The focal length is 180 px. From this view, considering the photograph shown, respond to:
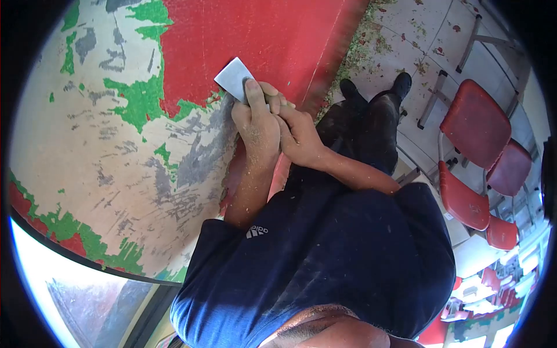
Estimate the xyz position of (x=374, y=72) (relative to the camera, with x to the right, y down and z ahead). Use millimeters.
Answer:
(626, -745, 934)

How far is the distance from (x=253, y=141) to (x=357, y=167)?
7.67 inches

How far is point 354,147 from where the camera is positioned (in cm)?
50.4

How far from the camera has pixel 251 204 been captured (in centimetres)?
32.9

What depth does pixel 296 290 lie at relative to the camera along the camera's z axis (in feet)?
0.578

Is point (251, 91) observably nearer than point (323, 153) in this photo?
Yes

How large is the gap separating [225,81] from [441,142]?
93.6 cm

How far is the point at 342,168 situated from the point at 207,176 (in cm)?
23.6

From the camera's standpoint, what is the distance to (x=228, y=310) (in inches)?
6.86

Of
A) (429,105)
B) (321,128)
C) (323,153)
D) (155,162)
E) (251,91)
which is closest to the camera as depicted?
(155,162)

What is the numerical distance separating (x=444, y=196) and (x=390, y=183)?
48.2 cm

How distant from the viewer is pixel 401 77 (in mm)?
870

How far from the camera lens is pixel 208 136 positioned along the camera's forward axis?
0.781 ft

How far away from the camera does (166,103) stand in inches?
5.16

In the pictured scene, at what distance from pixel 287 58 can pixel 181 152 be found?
0.927ft

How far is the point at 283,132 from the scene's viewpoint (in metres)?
0.250

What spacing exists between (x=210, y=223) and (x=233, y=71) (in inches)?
10.98

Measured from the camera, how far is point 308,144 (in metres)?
0.262

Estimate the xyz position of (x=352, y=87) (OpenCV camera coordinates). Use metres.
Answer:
(0.495, -0.674, 1.087)

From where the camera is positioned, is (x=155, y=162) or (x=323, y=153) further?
(x=323, y=153)

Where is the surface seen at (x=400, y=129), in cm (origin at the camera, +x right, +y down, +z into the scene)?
(86.0, -38.3, 106.4)

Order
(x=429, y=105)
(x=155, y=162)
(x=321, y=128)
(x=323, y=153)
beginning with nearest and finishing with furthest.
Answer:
(x=155, y=162)
(x=323, y=153)
(x=321, y=128)
(x=429, y=105)
